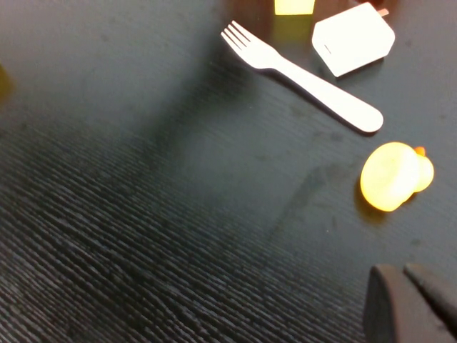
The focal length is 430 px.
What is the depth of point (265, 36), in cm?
39.7
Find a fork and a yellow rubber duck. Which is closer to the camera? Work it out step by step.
Fork: pixel (254, 51), depth ≈ 38.8 cm
Yellow rubber duck: pixel (397, 171), depth ≈ 30.1 cm
Comparison: 30.1 < 38.8
Answer: yellow rubber duck
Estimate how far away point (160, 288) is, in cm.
30.9
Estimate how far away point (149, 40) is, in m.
0.399
